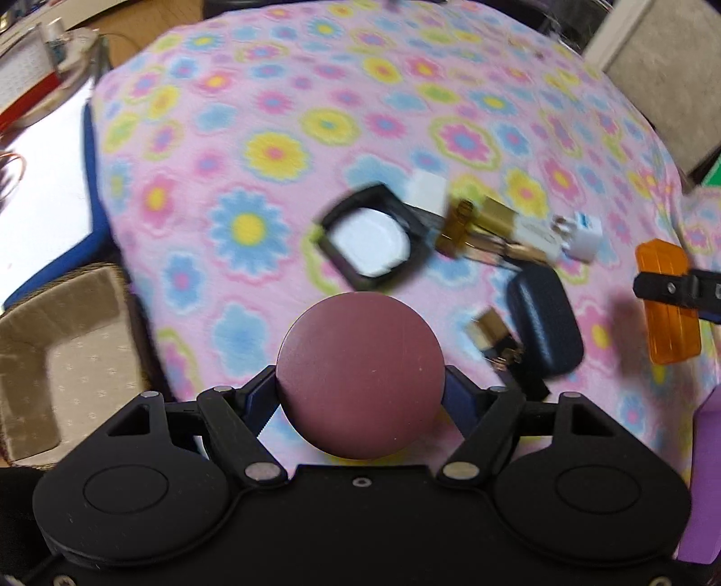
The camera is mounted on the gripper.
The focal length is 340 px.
Give the pixel coordinates of the round maroon disc. -> (358,374)
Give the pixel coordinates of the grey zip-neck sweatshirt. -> can't see any grey zip-neck sweatshirt
Please tell me the depth of the flowered blanket @ (271,113) as seen from the camera. -> 284 millimeters
Camera distance of the dark blue oval case? -> 210 millimeters
